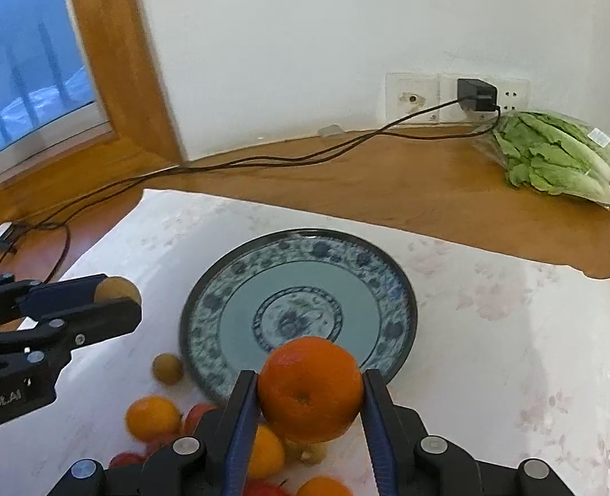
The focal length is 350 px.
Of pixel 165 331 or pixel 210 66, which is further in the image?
pixel 210 66

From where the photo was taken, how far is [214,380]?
220 mm

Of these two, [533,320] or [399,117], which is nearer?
[533,320]

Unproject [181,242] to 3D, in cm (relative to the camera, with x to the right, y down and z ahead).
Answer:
(-13.2, -0.8, 35.9)

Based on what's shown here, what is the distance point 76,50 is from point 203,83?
0.438m

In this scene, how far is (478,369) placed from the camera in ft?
0.686

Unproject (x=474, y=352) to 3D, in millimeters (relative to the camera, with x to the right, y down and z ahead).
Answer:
(121, 71, 220)

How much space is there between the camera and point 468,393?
0.650 ft

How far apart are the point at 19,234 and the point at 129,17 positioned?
0.420 meters

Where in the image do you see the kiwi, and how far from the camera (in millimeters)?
(118,291), 165 millimeters

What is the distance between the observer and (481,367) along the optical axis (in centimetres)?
21.0

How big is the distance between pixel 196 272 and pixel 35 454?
22.9 centimetres

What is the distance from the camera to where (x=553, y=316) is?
22.6 centimetres

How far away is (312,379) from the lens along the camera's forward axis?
0.097m

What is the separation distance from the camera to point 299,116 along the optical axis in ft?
1.719

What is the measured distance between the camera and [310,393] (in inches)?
3.73

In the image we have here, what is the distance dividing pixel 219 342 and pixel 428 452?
0.686 ft

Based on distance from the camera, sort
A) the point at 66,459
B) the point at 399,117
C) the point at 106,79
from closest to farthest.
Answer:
1. the point at 66,459
2. the point at 106,79
3. the point at 399,117
